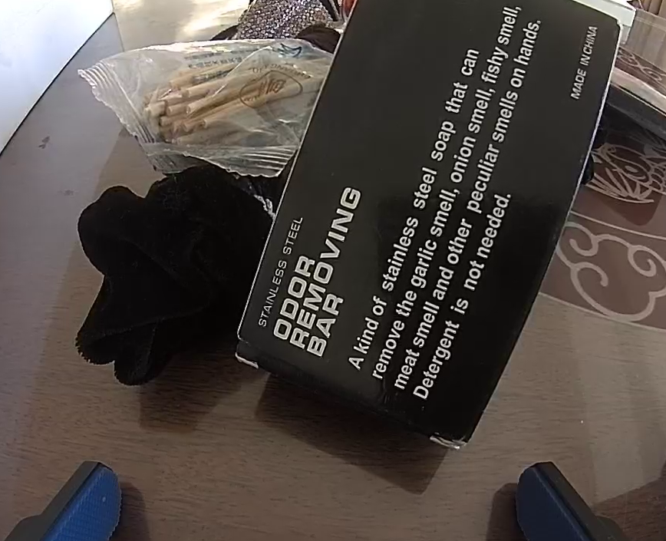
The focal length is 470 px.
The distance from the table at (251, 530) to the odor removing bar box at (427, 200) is 7.9 centimetres.
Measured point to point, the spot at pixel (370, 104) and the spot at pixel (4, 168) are 18.3 centimetres apart.
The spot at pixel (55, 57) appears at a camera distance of 23.3 centimetres.
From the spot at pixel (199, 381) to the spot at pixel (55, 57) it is 24.0 centimetres.
